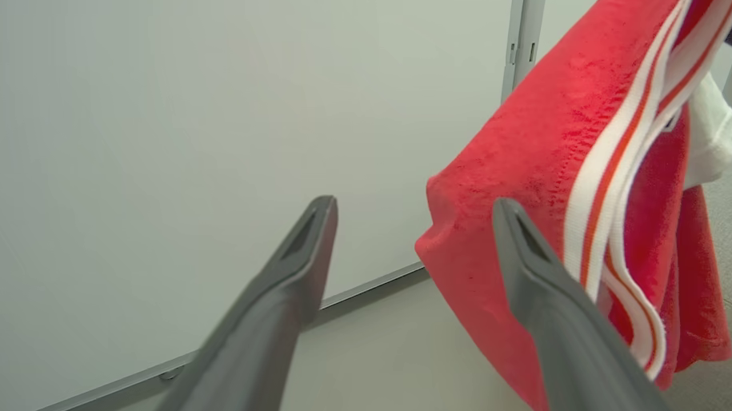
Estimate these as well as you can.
Operator: the depth at the surface at <467, 217>? Give it in millimetres. Return JSON.
Robot: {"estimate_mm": 167}
Operator: Does the surface at <37, 29> appear deeper in the image than the surface at <313, 379>? Return JSON.
Robot: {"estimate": false}
Operator: Please tell me the depth of the surface at <638, 113> as seen from the camera. Give it in millimetres. Return JSON.
Robot: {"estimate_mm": 116}
Operator: camera to the surface at <346, 367> distance pls
Give it in millimetres. Return JSON.
Robot: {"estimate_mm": 698}
Operator: Now determine: the surface at <83, 405> or the surface at <125, 154>, which is farther from the camera? Return JSON.
Robot: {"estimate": "surface at <83, 405>"}
